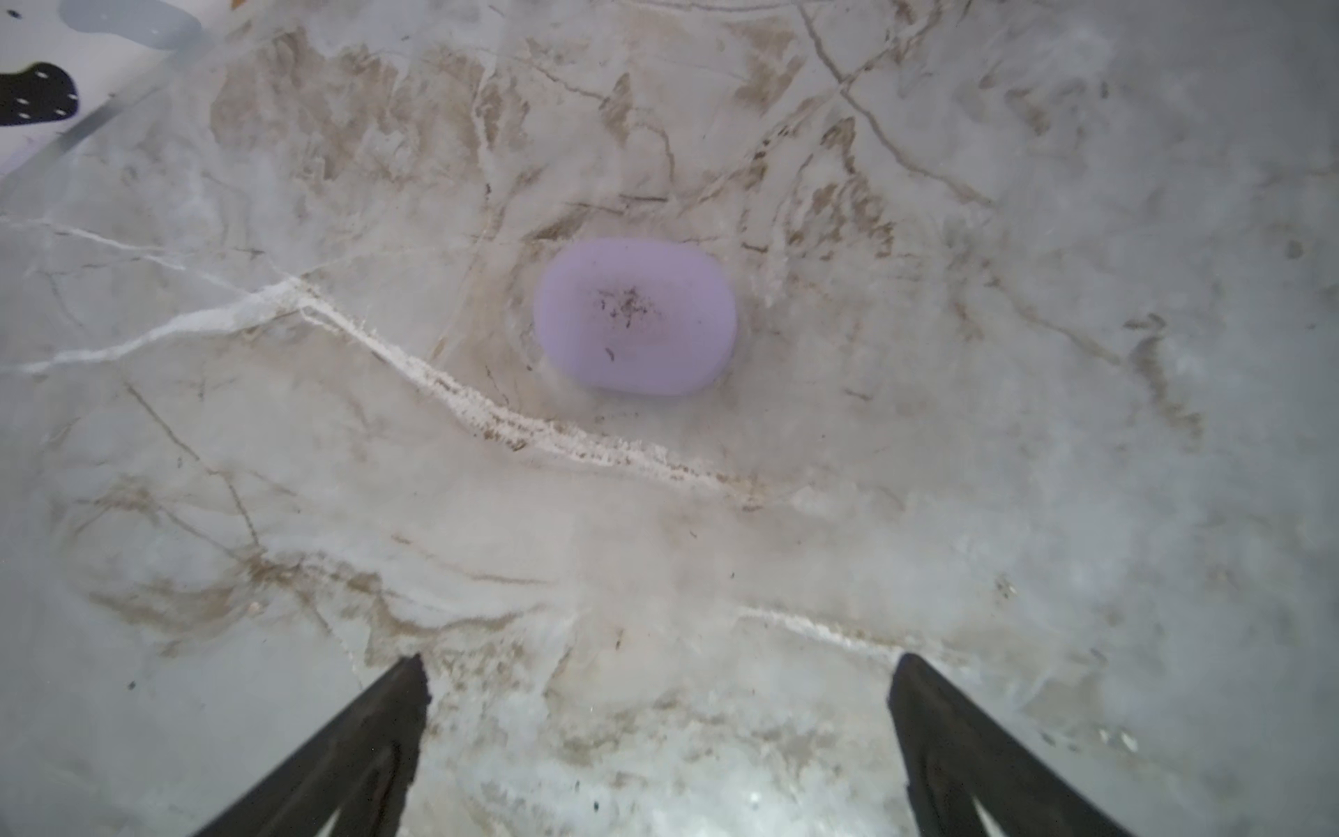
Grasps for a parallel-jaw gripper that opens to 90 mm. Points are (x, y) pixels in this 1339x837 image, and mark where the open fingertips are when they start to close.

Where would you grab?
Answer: [[637, 436], [648, 227]]

